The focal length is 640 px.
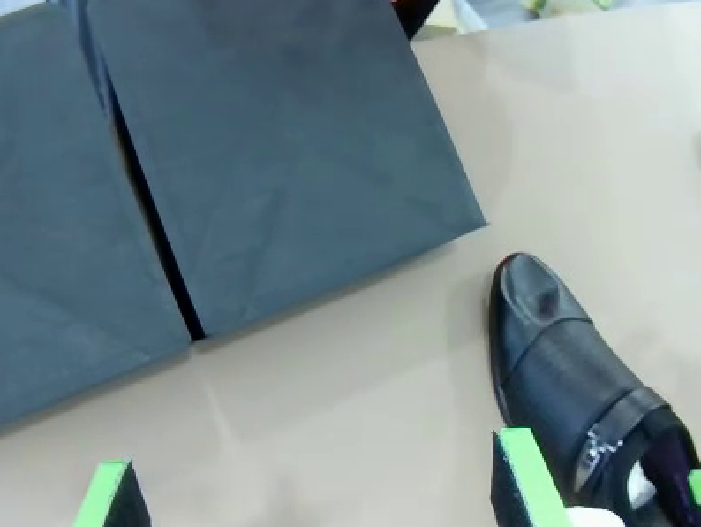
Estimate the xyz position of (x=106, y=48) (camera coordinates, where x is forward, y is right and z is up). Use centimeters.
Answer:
(38.6, -15.9, 14.3)

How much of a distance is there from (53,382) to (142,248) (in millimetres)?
98

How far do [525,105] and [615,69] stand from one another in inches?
5.88

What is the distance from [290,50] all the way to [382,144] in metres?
0.091

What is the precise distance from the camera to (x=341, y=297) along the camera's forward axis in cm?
47.4

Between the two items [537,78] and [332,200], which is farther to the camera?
[537,78]

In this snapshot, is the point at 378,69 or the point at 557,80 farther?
the point at 557,80

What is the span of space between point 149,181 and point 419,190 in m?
0.182

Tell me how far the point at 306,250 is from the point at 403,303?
10.7 cm

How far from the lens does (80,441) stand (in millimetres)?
392

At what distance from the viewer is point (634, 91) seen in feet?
2.101

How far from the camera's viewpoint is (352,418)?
44.1cm

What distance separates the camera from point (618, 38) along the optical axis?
0.670 metres

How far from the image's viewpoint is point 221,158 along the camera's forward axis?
40.2cm

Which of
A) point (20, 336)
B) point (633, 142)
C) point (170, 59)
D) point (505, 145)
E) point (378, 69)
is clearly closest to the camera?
point (20, 336)

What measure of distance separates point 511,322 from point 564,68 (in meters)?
0.313

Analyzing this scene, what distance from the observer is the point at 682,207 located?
59.0 cm

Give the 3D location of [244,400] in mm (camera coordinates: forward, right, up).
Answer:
(429, -72, -94)

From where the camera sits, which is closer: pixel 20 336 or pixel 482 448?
pixel 20 336

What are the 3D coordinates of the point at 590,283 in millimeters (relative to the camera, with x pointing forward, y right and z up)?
(529, 208, -17)

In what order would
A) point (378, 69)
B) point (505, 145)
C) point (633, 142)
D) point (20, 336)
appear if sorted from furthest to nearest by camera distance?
1. point (633, 142)
2. point (505, 145)
3. point (378, 69)
4. point (20, 336)

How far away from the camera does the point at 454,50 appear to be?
59.8cm

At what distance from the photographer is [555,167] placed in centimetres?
56.9
